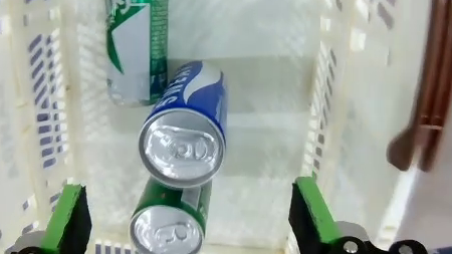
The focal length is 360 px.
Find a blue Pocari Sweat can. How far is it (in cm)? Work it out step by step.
Position in the image: (182, 141)
Endpoints: (144, 122), (225, 125)
Size in pixels = √((225 − 144)² + (125 − 122)²) = 81 px
True size ≈ 4.7 cm
Distance = focal length × true size / size in pixels = 360 × 4.7 / 81 = 20.9 cm
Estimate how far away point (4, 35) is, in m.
0.234
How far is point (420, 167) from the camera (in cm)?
12.2
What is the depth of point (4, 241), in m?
0.235
